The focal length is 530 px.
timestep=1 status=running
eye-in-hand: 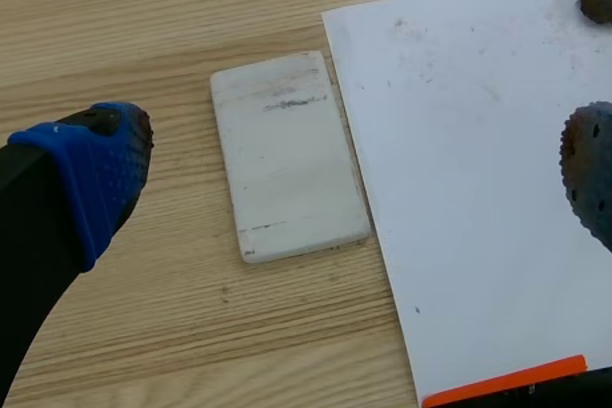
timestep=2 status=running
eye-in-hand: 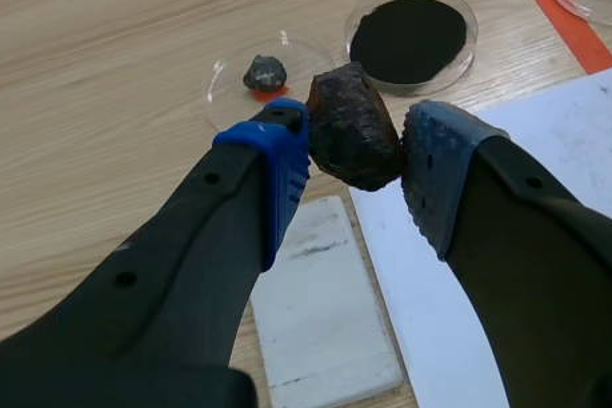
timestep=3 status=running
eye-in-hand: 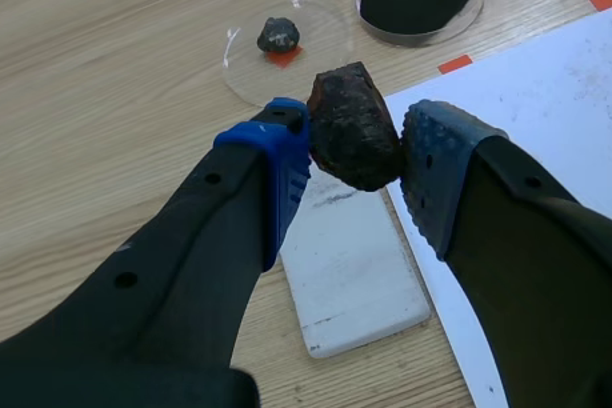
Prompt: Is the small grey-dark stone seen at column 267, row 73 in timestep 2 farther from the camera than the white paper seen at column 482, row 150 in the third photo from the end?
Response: yes

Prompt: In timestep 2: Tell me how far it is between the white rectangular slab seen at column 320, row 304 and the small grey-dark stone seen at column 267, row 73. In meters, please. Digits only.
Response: 0.152

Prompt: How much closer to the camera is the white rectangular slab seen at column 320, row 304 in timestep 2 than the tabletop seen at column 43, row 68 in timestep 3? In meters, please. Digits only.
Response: 0.160

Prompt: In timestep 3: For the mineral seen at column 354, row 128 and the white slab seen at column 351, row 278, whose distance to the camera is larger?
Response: white slab

